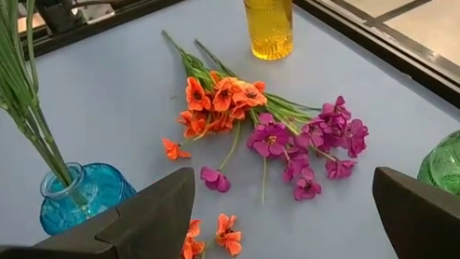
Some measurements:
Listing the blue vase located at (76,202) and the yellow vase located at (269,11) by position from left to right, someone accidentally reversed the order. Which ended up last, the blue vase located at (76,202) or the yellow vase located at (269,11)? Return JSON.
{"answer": "the blue vase"}

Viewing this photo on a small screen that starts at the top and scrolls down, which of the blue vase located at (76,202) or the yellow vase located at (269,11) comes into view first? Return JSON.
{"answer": "the yellow vase"}

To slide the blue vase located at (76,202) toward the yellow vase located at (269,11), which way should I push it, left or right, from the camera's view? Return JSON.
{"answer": "right"}

